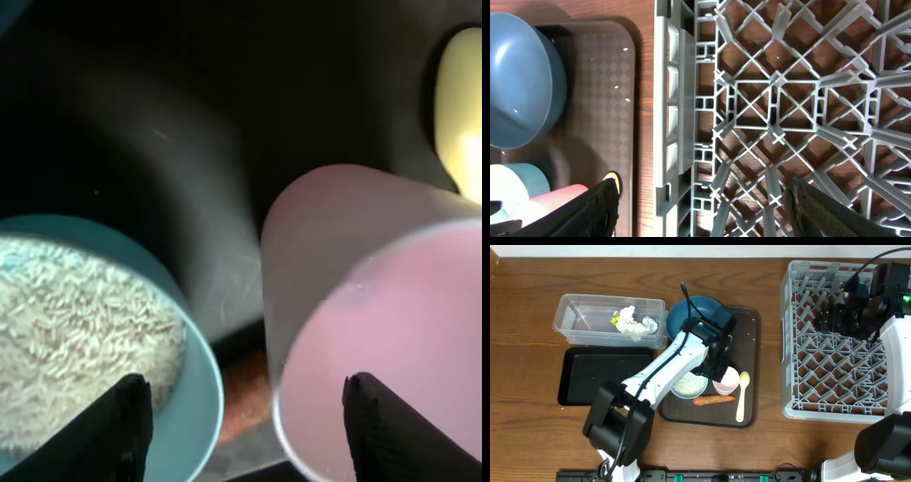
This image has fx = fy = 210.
The side of the gripper that the rack at (680, 99) is on is the left.
The along-axis distance from the fingertips to the rack at (680, 99) works out to 15.0 centimetres.
